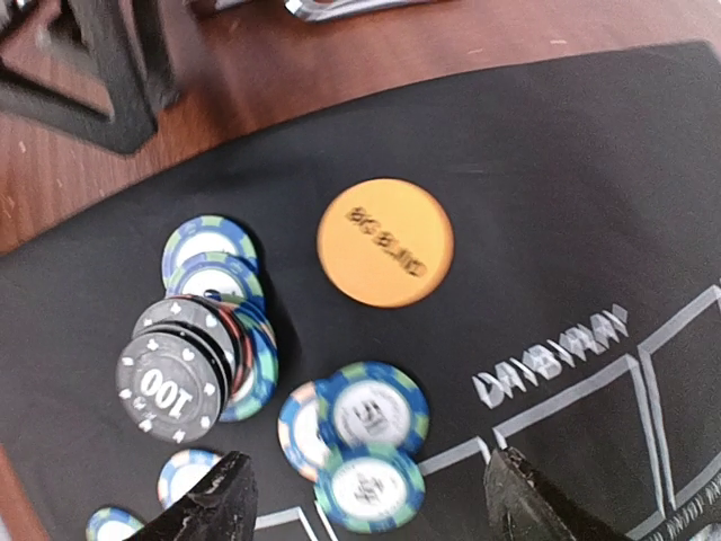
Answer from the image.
So how far away from us is the orange BIG BLIND disc at (385, 242) in this picture?

around 5.6 in

Pixel (311, 180) — depth?

around 5.8 in

Estimate how far from the lens pixel (95, 508) is.

around 4.8 in

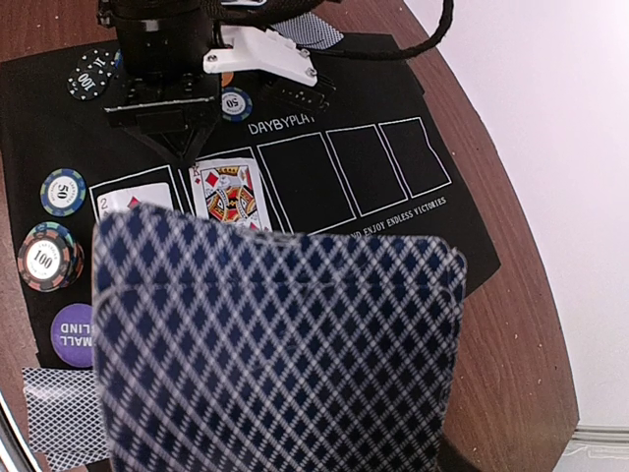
So how far away from us is pixel (552, 39) in this picture?

around 14.3 in

Pixel (471, 71) — depth?

around 19.6 in

Estimate how far from the lens pixel (375, 29) is.

around 17.5 in

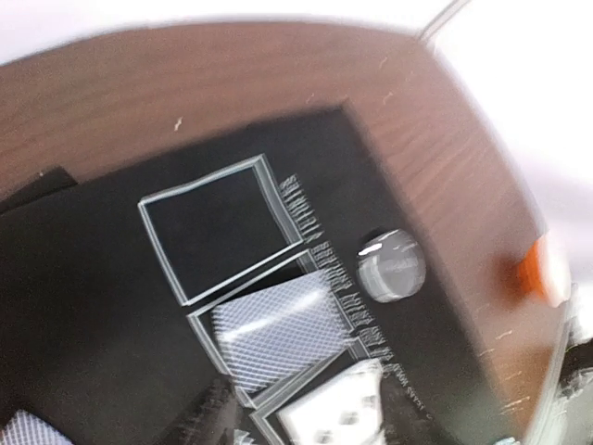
So how far away from us is the black-silver disc at (391, 266) in this picture?

around 10.2 in

Pixel (145, 349) — depth?

around 6.0 in

Estimate how far from the lens the face-down card at (278, 334) is.

around 7.8 in

